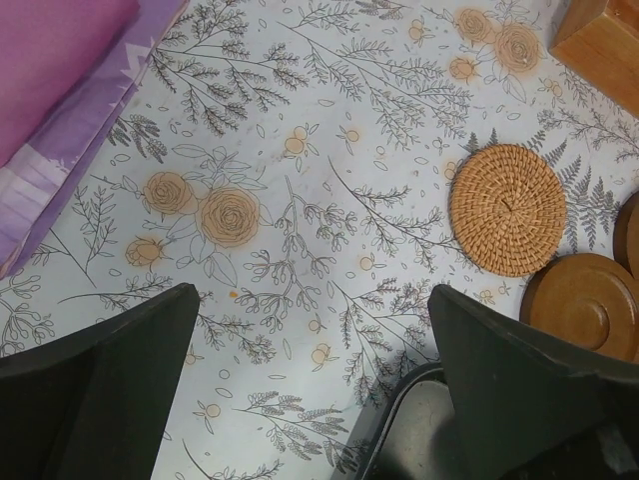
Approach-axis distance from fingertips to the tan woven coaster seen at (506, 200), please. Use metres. ~0.127 m
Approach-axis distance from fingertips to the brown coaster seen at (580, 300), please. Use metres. ~0.074 m
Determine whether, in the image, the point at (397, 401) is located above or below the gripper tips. below
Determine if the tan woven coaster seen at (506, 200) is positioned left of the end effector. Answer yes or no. no
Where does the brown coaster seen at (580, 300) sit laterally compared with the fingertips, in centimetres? right by 20.2 cm
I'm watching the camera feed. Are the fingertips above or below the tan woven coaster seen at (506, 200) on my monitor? below
